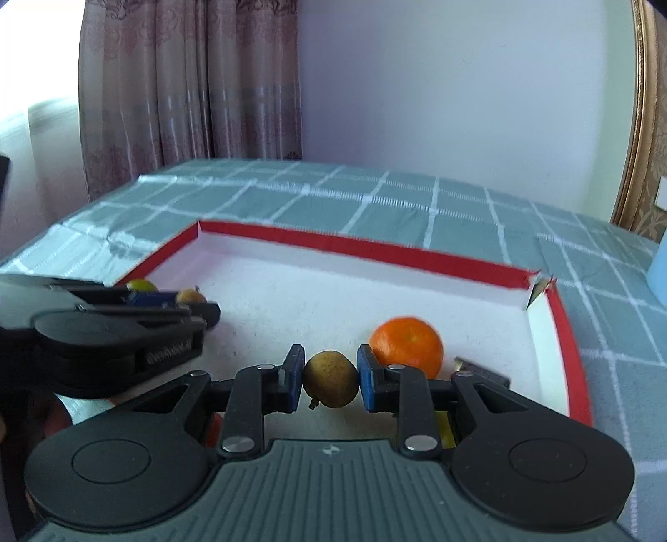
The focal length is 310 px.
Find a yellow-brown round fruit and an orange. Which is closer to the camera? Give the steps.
Yellow-brown round fruit: at (329, 379), depth ≈ 12.2 cm
Orange: at (406, 341), depth ≈ 16.4 cm
Compare the depths: 12.2 < 16.4
Closer to the camera: yellow-brown round fruit
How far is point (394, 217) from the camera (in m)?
0.373
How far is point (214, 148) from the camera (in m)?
0.954
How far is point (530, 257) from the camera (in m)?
0.302
